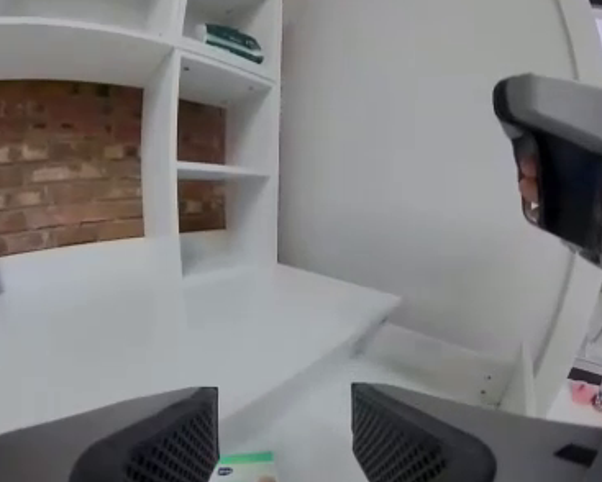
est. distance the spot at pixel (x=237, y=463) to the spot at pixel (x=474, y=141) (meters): 0.884
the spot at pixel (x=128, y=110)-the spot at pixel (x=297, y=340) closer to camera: spot at pixel (x=297, y=340)
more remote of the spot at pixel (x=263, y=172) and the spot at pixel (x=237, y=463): spot at pixel (x=263, y=172)
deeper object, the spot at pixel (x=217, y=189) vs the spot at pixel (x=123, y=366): spot at pixel (x=217, y=189)
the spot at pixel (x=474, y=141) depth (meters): 0.611
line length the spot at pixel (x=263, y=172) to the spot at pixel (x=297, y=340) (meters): 0.462
